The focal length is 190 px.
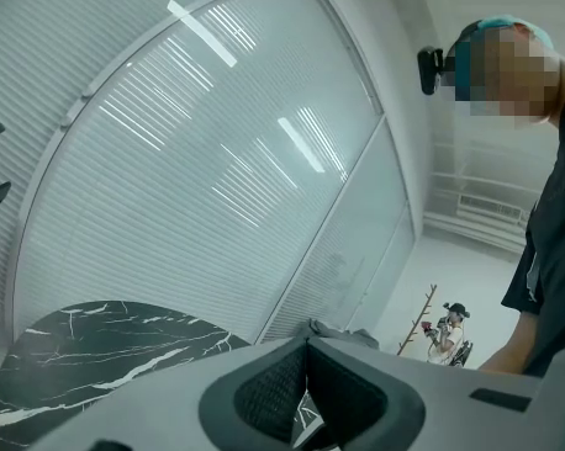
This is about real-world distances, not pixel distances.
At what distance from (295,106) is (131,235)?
0.799 meters

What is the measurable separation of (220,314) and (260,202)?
51.7 centimetres

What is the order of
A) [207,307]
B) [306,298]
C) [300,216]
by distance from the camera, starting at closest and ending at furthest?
[207,307] → [300,216] → [306,298]

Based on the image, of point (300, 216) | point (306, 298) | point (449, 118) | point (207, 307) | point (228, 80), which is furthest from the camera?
point (449, 118)

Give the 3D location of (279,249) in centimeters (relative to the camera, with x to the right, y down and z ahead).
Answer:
(-1.6, 11.4, 88.0)

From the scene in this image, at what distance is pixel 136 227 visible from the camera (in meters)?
0.509

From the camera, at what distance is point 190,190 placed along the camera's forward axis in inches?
23.59

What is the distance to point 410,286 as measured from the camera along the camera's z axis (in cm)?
212.0

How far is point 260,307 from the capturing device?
880 millimetres

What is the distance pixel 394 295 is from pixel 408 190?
1.453 m

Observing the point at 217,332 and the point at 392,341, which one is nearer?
the point at 217,332

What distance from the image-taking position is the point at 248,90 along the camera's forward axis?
0.631 meters

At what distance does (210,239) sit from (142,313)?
336 mm

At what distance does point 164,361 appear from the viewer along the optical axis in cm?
34.5

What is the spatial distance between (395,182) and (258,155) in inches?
53.23

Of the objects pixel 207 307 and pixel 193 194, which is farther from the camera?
pixel 207 307

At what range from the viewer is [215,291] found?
0.719 metres

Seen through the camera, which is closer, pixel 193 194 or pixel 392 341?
pixel 193 194

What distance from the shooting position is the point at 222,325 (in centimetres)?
76.0

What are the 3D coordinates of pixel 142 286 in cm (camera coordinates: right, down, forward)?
(-47.5, 19.1, 53.7)

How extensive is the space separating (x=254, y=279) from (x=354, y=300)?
3.551ft

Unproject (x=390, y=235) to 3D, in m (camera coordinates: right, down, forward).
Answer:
(1.068, 0.087, 1.664)

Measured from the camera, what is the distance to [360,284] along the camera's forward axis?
1.483m
